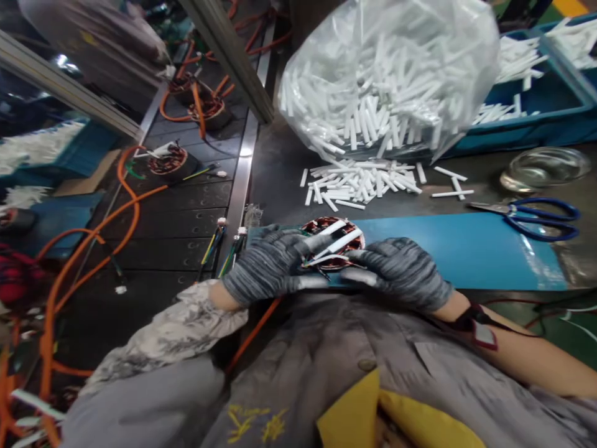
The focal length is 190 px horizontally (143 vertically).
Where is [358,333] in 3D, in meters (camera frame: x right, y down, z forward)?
(0.086, 0.211, 0.279)

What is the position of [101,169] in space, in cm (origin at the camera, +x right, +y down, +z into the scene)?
(-69.2, -25.3, 70.5)

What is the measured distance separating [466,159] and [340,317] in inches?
18.46

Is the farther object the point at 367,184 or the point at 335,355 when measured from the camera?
the point at 367,184

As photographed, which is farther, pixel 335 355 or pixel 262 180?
pixel 262 180

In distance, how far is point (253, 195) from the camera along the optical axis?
1.590 feet

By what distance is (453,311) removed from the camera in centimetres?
22.5

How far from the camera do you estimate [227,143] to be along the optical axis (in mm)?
589

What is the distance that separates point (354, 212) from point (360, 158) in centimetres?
13.3

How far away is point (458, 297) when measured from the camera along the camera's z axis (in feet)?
0.753

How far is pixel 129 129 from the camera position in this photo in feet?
2.391

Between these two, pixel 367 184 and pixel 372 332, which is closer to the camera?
pixel 372 332

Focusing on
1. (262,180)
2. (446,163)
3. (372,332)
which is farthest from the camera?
(262,180)

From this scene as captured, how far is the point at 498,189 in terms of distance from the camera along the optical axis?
338mm

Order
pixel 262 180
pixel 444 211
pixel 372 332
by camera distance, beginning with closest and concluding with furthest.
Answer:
pixel 372 332 < pixel 444 211 < pixel 262 180

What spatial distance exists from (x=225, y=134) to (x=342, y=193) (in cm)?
47.0

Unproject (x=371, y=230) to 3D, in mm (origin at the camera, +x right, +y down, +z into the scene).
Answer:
(135, 16, 357)

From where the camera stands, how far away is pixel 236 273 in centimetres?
25.1

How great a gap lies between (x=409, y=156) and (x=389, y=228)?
0.638 feet

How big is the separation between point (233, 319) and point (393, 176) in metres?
0.413

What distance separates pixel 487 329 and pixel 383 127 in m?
0.384

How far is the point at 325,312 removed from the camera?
1.185 feet

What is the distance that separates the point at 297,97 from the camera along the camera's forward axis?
285 millimetres
